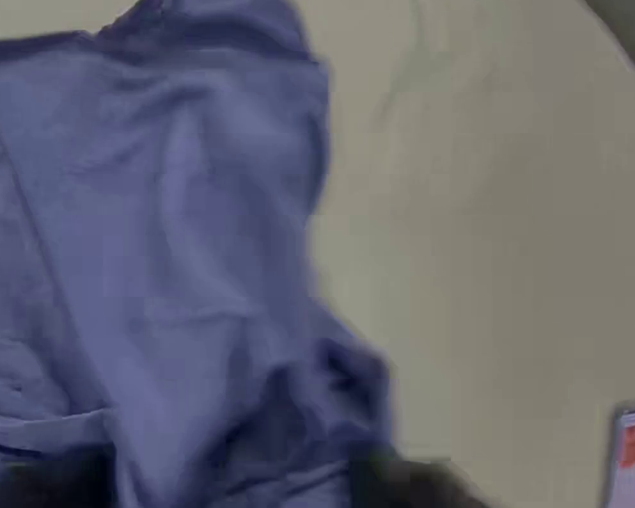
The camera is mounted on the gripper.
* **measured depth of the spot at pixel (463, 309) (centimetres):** 17.0
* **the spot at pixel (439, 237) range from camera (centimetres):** 17.9
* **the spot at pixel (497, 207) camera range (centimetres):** 19.9
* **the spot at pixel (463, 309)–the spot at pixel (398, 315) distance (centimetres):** 3.6
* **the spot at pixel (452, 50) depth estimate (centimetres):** 25.6
